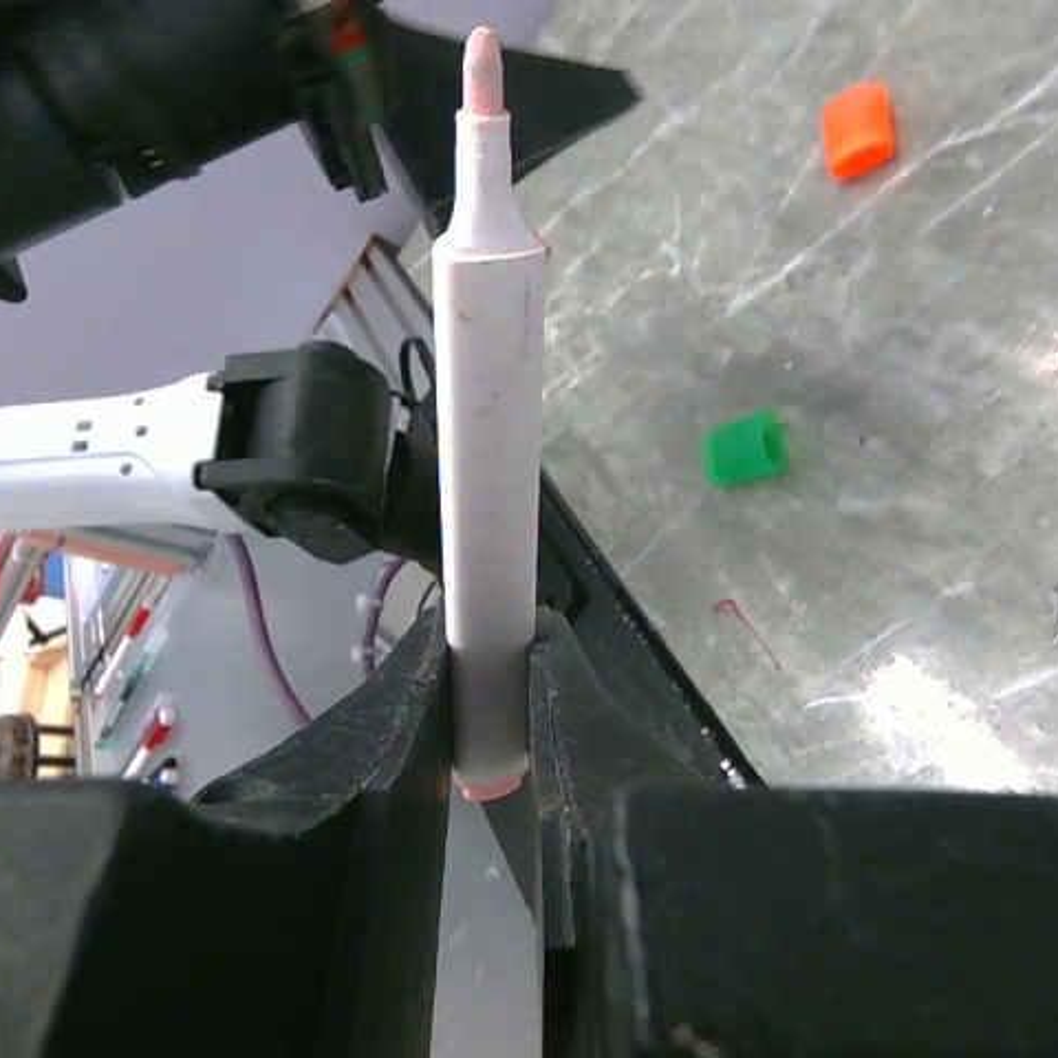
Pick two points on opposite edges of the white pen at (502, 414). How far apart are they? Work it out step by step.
Physical size ≈ 1.3 cm
Edges: (439, 414), (541, 414)
Size in the image = 541 − 439 = 102 px
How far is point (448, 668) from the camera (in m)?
0.122
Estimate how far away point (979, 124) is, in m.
0.324
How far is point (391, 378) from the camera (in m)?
0.598
